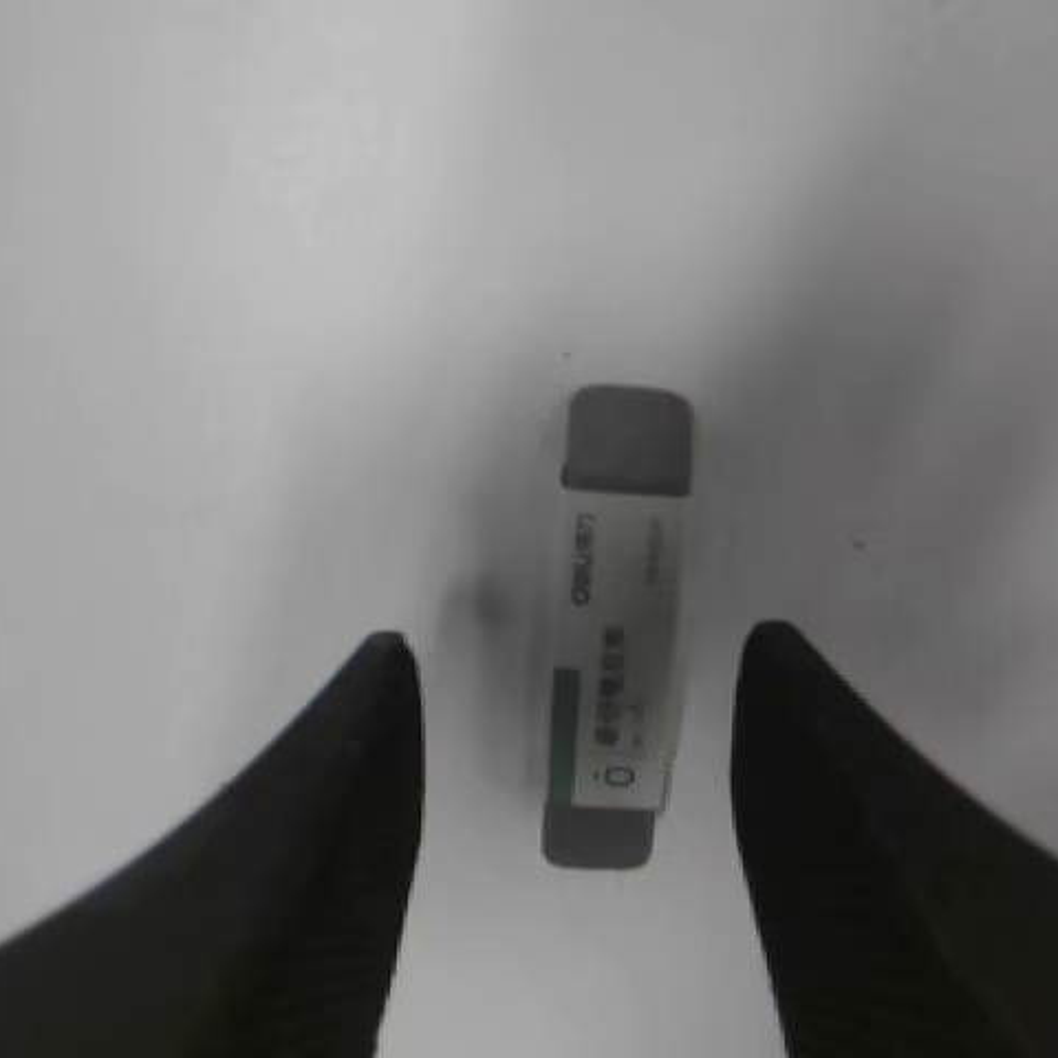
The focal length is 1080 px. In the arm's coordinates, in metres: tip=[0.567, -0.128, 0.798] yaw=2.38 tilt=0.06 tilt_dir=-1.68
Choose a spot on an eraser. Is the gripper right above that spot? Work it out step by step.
Eraser: pixel (616, 629)
Where the gripper would land: (584, 656)
Error right in the image ≈ 0.004 m
Error up in the image ≈ 0.004 m
Image right, in the arm's axes = (cos(yaw), sin(yaw)) = (cos(2.38), sin(2.38)) = (-0.724, 0.690)
Image up, in the arm's axes = (-sin(yaw), cos(yaw)) = (-0.690, -0.724)
Move = error right * image right + error up * image up = 0.004 * (-0.724, 0.690) + 0.004 * (-0.690, -0.724) = (-0.006, 0.000) m
New position = tip + move = (0.567, -0.128) + (-0.006, 0.000) = (0.561, -0.128) m
Length of the move = sqrt((-0.006)^2 + 0.000^2) = 0.006 m
Lined up (within 0.02 m)? 0.006 < 0.02, so yes
